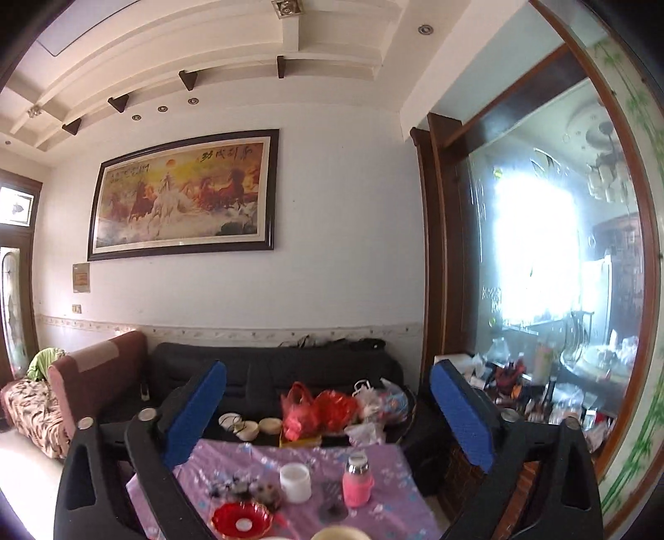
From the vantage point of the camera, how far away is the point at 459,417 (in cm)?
8.1

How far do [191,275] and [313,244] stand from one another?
0.997 meters

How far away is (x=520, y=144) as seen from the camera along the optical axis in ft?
3.215

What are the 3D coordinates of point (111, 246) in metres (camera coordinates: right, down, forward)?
(-1.997, -0.362, 1.694)

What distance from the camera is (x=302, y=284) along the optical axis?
1.908 m

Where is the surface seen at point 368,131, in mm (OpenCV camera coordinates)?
(362, -1362, 1937)

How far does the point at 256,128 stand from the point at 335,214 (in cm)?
104.4

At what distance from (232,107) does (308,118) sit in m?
0.720

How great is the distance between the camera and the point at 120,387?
1.256 metres

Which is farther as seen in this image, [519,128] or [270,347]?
[270,347]

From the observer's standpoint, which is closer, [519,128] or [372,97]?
[519,128]

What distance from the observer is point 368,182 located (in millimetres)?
1943

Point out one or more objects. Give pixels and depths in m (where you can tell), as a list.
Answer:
- desk [374, 453]: 0.782 m
- red dish [241, 521]
- cream bowl [338, 533]

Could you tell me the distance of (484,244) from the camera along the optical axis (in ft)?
4.775

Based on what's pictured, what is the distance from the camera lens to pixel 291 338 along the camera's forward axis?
1.904 m

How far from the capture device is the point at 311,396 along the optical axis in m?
1.527

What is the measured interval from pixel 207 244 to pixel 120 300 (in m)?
1.043

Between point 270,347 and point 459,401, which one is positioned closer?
point 459,401
